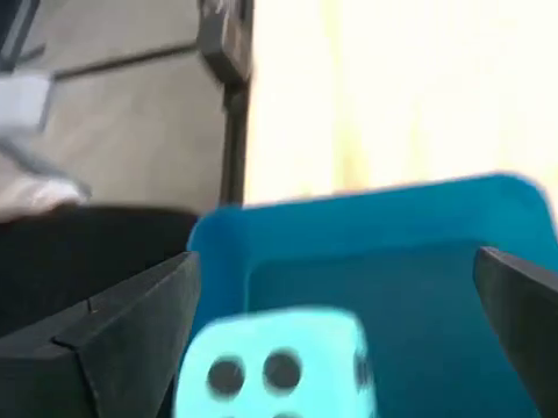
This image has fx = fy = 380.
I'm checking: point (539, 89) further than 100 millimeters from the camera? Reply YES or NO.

YES.

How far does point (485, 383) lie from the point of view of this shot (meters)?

Roughly 0.201 meters.

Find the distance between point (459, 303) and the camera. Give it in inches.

Roughly 8.7 inches.

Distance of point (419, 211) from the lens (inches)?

Roughly 8.3 inches.

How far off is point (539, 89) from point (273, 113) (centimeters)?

Roughly 20.5 centimeters.

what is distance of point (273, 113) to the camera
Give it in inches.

Roughly 12.8 inches.

